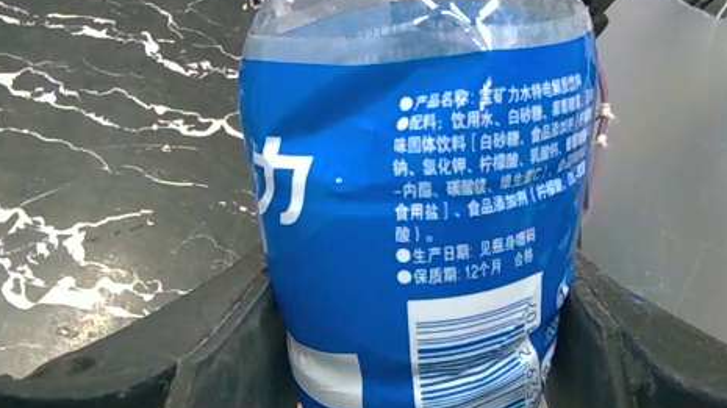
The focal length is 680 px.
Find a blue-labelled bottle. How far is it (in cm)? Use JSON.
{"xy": [419, 77], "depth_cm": 8.5}
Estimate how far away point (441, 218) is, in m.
0.089
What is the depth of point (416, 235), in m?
0.089
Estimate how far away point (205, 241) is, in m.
0.425
